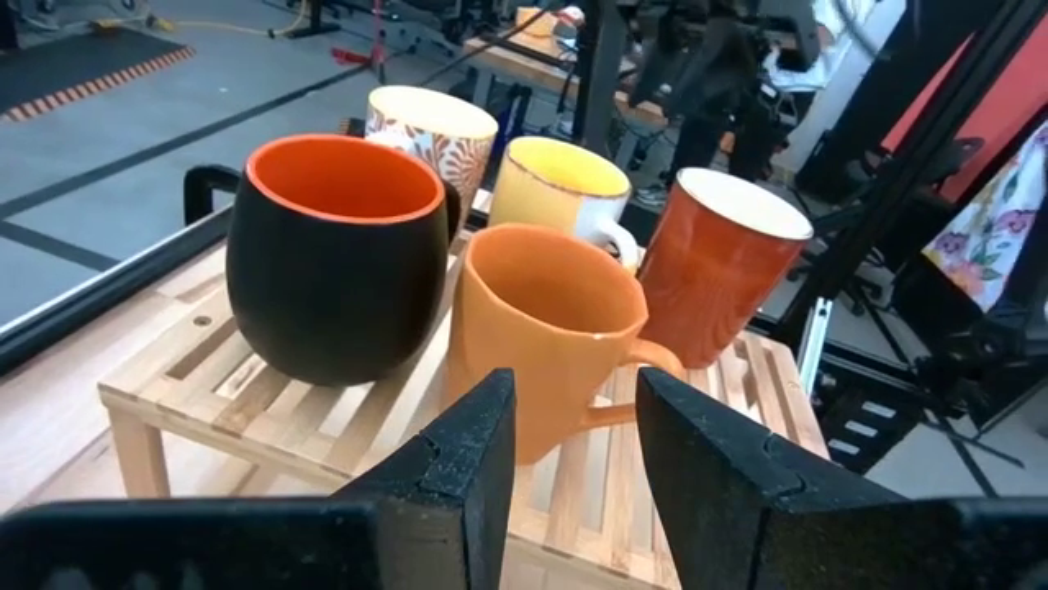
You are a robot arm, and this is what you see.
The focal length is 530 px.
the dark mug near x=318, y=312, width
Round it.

0.10 metres

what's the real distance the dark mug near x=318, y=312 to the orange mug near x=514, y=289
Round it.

0.09 metres

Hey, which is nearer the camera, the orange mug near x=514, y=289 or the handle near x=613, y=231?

the orange mug

